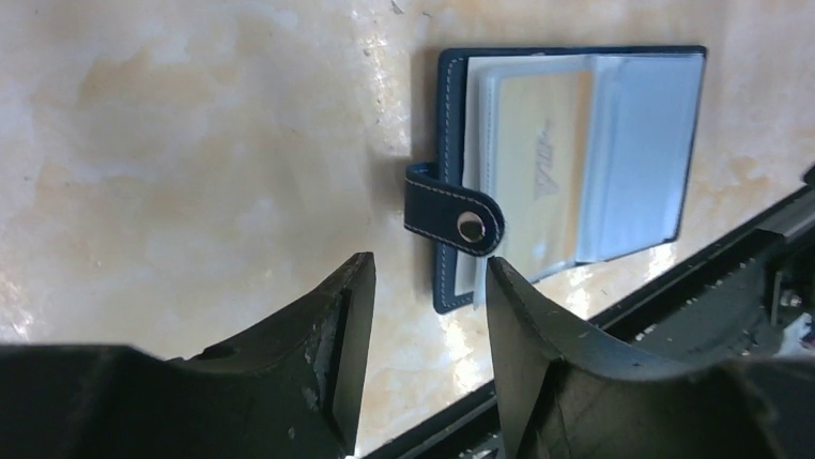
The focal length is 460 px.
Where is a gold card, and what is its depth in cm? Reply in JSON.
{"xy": [543, 101], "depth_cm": 17.7}
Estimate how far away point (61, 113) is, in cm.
12.1
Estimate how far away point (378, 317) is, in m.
0.188
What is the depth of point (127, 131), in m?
0.129
